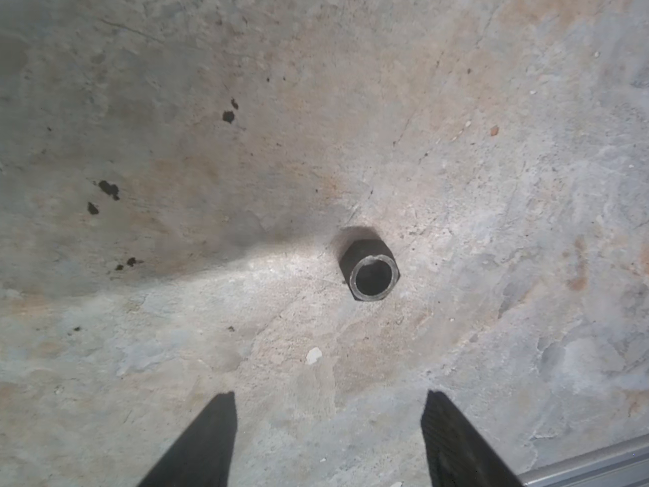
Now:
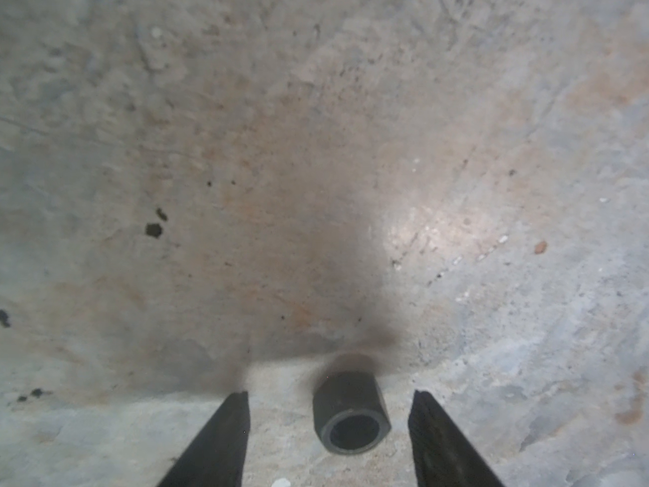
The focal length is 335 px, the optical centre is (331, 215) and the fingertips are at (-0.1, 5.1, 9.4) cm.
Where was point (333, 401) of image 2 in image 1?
[358, 251]
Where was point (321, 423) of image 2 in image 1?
[349, 270]
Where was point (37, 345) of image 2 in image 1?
[137, 216]
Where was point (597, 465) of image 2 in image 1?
[560, 332]
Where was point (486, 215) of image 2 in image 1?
[455, 104]
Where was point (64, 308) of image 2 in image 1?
[160, 183]
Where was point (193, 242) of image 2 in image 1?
[255, 126]
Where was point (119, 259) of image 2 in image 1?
[202, 141]
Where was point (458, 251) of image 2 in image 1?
[438, 134]
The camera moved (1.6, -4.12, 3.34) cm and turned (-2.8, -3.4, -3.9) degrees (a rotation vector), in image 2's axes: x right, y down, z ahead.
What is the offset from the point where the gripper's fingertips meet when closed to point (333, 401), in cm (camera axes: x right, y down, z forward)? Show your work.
Match in image 1: (358, 251)
Lens distortion: small
Without the rotation = (358, 251) rotated by (2.8, 3.4, 3.9) degrees = (376, 237)
Disparity in y = 237 - 401 = -164 px
Pixels from centre = 237 - 215 = 22 px
Depth = (focal length · move down - pixels from centre · move ahead) / disparity = (335 · (-4.12) - 22 · 3.34) / (-164) = (-1380.2 - 73.48) / (-164) = -1453.68 / (-164) = 8.9 cm
Right of the camera ≈ 0.1 cm
Down from the camera ≈ 4.6 cm
Offset = (right, down, depth) - fingertips = (0.1, 4.6, 8.9) - (-0.1, 5.1, 9.4) = (0.2, -0.5, -0.5) cm
Between the fingers? yes
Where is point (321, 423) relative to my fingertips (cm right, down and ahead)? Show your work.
Match in image 1: (349, 270)
Lens distortion: small
Without the rotation = (349, 270) rotated by (2.8, 3.4, 3.9) degrees = (366, 255)
Disparity in y = 255 - 423 = -168 px
Pixels from centre = 255 - 215 = 40 px
Depth = (focal length · move down - pixels from centre · move ahead) / disparity = (335 · (-4.12) - 40 · 3.34) / (-168) = (-1380.2 - 133.6) / (-168) = -1513.8 / (-168) = 9.0 cm
Right of the camera ≈ -0.3 cm
Down from the camera ≈ 5.2 cm
Offset = (right, down, depth) - fingertips = (-0.3, 5.2, 9.0) - (-0.1, 5.1, 9.4) = (-0.2, 0.1, -0.4) cm
Between the fingers? yes
